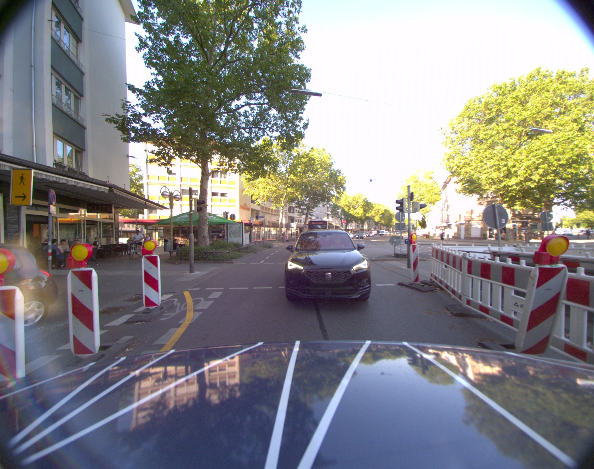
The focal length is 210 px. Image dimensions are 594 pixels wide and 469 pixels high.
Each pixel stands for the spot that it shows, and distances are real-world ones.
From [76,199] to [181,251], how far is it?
21.3 feet

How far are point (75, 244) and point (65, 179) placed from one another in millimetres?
4470

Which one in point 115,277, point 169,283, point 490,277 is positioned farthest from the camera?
point 115,277

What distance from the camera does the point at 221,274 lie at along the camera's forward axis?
8684 millimetres

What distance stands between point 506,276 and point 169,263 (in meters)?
12.7

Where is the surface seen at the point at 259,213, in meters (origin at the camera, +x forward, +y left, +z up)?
(41.98, 7.80, 4.79)

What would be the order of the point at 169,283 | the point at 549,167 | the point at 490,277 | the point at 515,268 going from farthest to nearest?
the point at 549,167 > the point at 169,283 > the point at 515,268 > the point at 490,277

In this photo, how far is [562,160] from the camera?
2113cm

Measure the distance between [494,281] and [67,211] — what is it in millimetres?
18315

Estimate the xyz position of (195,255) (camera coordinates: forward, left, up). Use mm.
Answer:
(10861, 5365, -975)

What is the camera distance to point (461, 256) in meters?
5.73

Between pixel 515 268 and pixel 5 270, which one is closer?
pixel 5 270

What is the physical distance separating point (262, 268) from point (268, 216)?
118 feet

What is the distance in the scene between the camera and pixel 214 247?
42.5 feet

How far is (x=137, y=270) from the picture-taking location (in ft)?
13.2

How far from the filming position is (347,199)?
73.8 m

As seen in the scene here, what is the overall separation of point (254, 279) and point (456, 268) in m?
5.88

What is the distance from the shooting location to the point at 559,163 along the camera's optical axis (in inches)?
835

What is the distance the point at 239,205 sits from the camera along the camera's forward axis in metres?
32.9

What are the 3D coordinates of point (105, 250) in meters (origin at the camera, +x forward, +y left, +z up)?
(12.45, 11.53, -0.79)

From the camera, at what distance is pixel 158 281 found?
7.46 metres

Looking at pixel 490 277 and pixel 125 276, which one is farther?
pixel 125 276

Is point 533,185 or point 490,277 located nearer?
point 490,277
